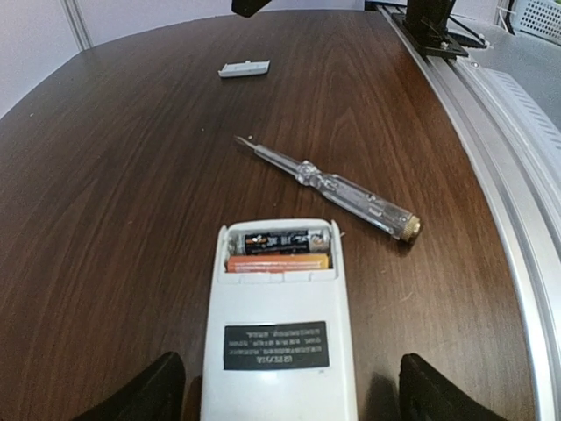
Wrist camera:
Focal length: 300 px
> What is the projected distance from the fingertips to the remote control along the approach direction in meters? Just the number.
0.008
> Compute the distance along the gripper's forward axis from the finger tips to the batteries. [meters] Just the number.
0.048
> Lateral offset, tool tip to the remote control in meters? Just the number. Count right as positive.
-0.004
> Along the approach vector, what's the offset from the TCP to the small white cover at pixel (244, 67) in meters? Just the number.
0.255
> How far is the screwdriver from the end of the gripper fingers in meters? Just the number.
0.097
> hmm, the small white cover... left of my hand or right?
left
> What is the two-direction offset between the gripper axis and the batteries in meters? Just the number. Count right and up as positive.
-0.005, 0.022
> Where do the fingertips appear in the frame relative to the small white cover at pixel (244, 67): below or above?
below
